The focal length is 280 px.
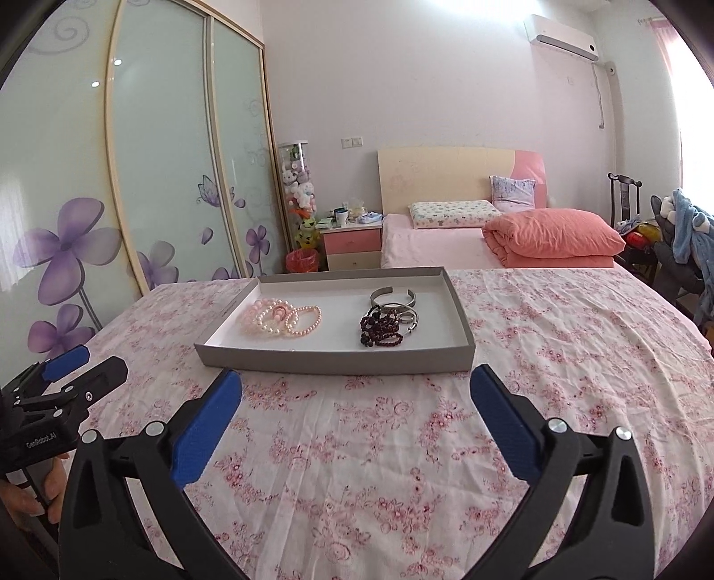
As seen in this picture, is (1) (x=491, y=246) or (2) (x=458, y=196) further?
(2) (x=458, y=196)

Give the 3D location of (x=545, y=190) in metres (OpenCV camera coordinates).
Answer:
(1.643, -0.859, 1.861)

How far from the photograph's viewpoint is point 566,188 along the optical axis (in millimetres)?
1898

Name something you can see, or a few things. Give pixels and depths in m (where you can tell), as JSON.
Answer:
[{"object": "table", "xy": [580, 357], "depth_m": 0.236}, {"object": "dark red bead bracelet", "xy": [379, 330]}, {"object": "shallow grey tray", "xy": [330, 364], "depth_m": 0.272}, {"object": "silver cuff", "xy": [393, 295], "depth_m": 0.422}]

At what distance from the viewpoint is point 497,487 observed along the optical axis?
14.2 centimetres

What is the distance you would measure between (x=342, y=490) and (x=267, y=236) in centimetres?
208.8

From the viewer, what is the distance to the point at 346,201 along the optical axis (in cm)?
227.0

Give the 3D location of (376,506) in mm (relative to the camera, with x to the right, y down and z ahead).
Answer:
(14, 153, 149)

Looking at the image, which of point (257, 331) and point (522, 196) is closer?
point (257, 331)

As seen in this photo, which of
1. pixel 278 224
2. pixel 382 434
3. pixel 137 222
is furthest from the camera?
pixel 278 224

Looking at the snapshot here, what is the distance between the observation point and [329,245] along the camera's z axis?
208.8 centimetres

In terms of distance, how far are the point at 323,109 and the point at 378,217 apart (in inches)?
41.57

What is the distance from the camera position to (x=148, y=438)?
0.182 feet

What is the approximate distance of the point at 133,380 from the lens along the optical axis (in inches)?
10.93

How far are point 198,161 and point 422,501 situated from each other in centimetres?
164.6

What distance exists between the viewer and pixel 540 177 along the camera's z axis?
6.028ft

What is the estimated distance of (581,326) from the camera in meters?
0.283

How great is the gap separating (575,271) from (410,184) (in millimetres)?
1835
